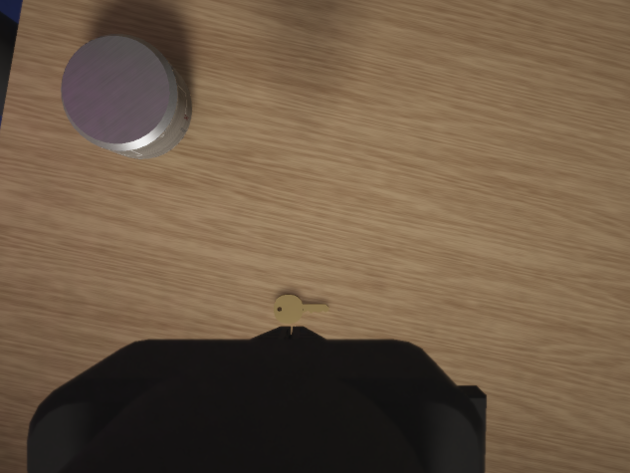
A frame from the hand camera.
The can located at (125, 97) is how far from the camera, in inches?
8.3 inches
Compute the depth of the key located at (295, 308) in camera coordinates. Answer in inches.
9.9 inches
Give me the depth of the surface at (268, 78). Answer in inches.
9.7 inches
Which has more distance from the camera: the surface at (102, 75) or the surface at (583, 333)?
the surface at (583, 333)
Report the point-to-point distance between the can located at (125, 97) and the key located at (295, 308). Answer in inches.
8.1 inches
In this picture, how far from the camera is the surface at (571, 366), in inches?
10.2 inches
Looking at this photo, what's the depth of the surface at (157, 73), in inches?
8.2 inches
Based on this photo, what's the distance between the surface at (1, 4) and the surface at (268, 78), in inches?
63.3 inches
